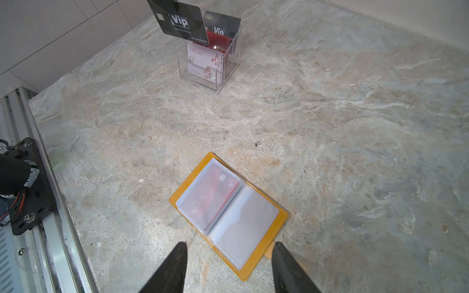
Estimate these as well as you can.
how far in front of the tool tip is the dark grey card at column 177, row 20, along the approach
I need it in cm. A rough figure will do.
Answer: The fingertips would draw even with the dark grey card at column 177, row 20 after a forward move of 25 cm.
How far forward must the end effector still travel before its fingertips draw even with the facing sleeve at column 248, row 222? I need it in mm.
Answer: Along the tool axis, the facing sleeve at column 248, row 222 sits beyond the tool tip by 112 mm.
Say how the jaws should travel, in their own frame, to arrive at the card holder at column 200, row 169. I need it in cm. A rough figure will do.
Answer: In the end effector's own frame, reaching the card holder at column 200, row 169 takes a move of 4 cm to the left, 6 cm down and 18 cm forward.
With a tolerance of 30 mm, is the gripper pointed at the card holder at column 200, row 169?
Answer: no
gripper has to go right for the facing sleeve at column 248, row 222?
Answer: yes
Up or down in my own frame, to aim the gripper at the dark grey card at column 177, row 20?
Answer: For pointing at the dark grey card at column 177, row 20, the required vertical shift in the end effector's frame is up.
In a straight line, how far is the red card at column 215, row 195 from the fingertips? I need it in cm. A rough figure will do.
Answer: Measured from the fingertips, the red card at column 215, row 195 is 16 cm away.
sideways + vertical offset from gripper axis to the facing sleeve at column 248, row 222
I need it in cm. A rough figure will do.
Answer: The alignment correction needed for the facing sleeve at column 248, row 222 in gripper coordinates is 3 cm to the right and 10 cm down.
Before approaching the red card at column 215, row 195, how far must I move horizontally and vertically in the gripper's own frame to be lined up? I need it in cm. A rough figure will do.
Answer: Aligning the claw with the red card at column 215, row 195 in the gripper's own frame takes 1 cm to the left and 8 cm down.
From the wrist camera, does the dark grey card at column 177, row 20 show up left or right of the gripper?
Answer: With respect to the fingers, the dark grey card at column 177, row 20 is located on the left.
